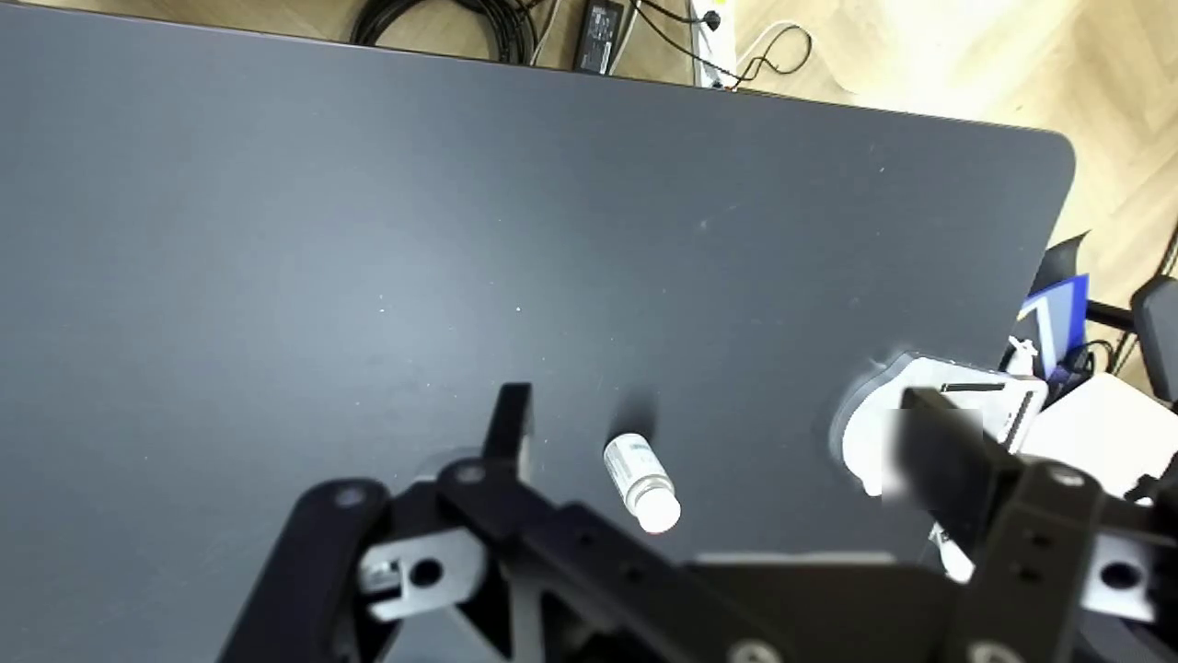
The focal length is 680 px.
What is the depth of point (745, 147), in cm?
63.2
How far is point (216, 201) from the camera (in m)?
0.525
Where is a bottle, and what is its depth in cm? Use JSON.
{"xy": [640, 481], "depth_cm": 64.7}
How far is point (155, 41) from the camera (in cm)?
47.3
